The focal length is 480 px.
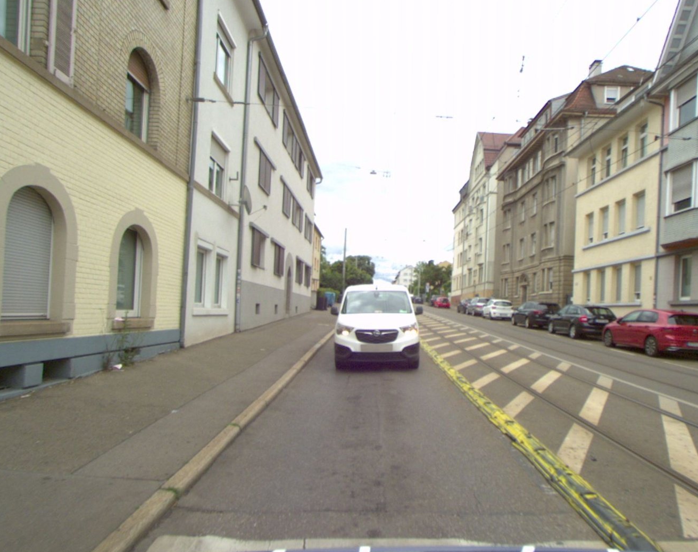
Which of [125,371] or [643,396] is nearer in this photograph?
[125,371]

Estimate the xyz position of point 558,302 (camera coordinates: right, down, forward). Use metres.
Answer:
(14.26, 1.79, 32.33)

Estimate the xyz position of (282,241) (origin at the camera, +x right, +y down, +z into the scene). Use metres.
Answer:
(-2.90, -1.47, 21.86)

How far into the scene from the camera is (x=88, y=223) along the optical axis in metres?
7.50

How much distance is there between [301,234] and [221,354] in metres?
16.1

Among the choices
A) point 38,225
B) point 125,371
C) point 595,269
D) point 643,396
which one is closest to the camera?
point 38,225

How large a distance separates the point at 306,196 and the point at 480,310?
60.1 ft

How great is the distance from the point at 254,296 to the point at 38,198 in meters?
10.8

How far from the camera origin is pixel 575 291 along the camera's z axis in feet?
104

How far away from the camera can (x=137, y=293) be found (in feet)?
31.2

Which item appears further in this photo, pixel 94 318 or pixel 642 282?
pixel 642 282

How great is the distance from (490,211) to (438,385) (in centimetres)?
4563

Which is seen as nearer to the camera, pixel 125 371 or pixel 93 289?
pixel 93 289

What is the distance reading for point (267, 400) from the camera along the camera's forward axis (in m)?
7.29

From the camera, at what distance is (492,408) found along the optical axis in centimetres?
786

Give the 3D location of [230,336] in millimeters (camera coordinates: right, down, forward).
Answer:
(-3571, 1859, 14731)

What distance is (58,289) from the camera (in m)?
6.88

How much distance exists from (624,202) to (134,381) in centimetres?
2390

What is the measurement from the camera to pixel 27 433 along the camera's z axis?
5.23 meters

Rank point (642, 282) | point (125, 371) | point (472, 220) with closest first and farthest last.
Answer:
point (125, 371) → point (642, 282) → point (472, 220)

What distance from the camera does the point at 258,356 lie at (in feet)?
38.1

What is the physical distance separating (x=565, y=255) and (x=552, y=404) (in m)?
26.4

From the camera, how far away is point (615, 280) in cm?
2416
